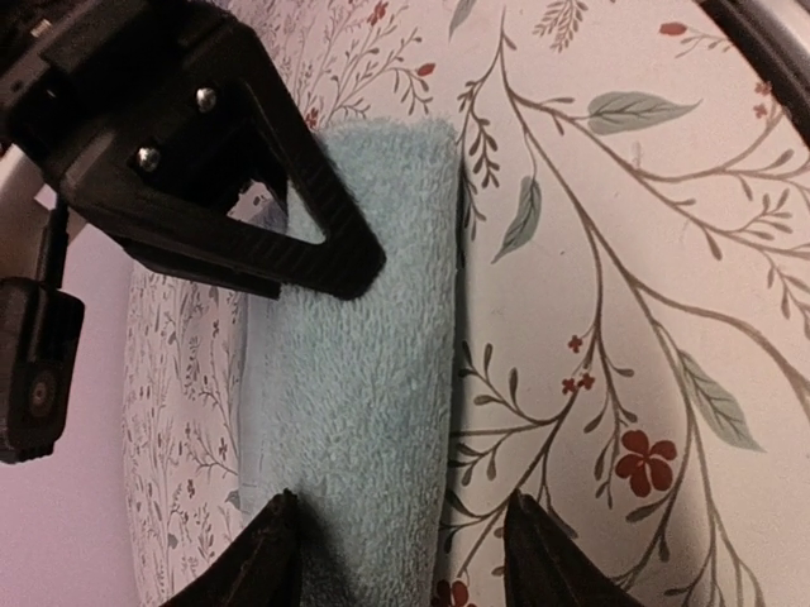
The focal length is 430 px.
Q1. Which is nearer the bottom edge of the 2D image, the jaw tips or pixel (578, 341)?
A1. The jaw tips.

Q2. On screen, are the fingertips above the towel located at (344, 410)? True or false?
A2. False.

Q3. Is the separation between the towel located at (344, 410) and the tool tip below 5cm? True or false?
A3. True.

